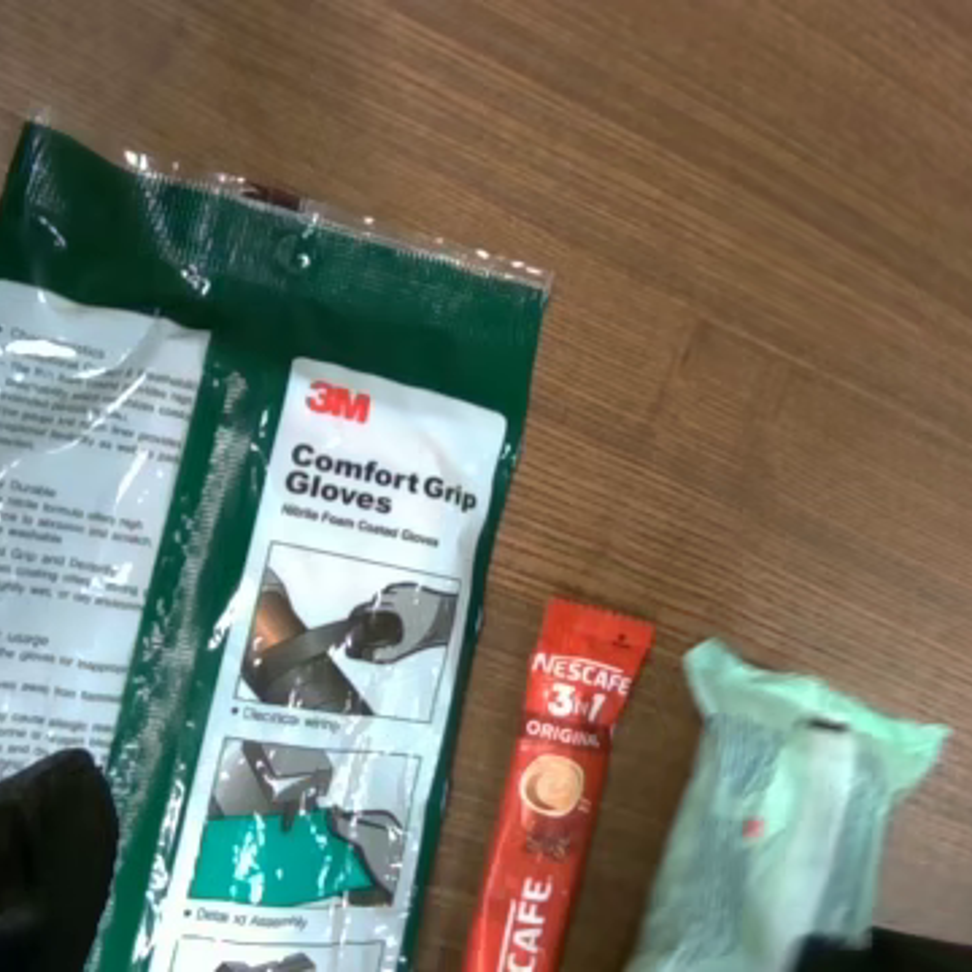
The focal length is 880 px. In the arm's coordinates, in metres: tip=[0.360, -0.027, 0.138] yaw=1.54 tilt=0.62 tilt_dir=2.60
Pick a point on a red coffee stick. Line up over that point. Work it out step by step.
Red coffee stick: pixel (589, 649)
Going straight down, the gripper lands at: (388, 657)
Gap right in the picture ≈ 0.056 m
Gap up in the picture ≈ 0.001 m
Picture right, in the arm's axes = (cos(yaw), sin(yaw)) = (cos(1.54), sin(1.54)) = (0.031, 1.000)
Picture up, in the arm's axes = (-sin(yaw), cos(yaw)) = (-1.000, 0.031)
Move = gap right * picture right + gap up * picture up = 0.056 * (0.031, 1.000) + 0.001 * (-1.000, 0.031) = (0.001, 0.056) m
New position = tip + move = (0.360, -0.027) + (0.001, 0.056) = (0.361, 0.029) m
Length of the move = sqrt(0.001^2 + 0.056^2) = 0.056 m
Lined up to begin with (within 0.02 m)? 0.056 >= 0.02, so no
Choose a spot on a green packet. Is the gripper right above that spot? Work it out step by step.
Green packet: pixel (225, 436)
Going straight down, the gripper lands at: (388, 657)
Gap right in the picture ≈ -0.042 m
Gap up in the picture ≈ 0.054 m
Picture right, in the arm's axes = (cos(yaw), sin(yaw)) = (cos(1.54), sin(1.54)) = (0.031, 1.000)
Picture up, in the arm's axes = (-sin(yaw), cos(yaw)) = (-1.000, 0.031)
Move = gap right * picture right + gap up * picture up = -0.042 * (0.031, 1.000) + 0.054 * (-1.000, 0.031) = (-0.055, -0.040) m
New position = tip + move = (0.360, -0.027) + (-0.055, -0.040) = (0.305, -0.067) m
Length of the move = sqrt((-0.055)^2 + (-0.040)^2) = 0.068 m
Lined up (within 0.02 m)? 0.068 >= 0.02, so no
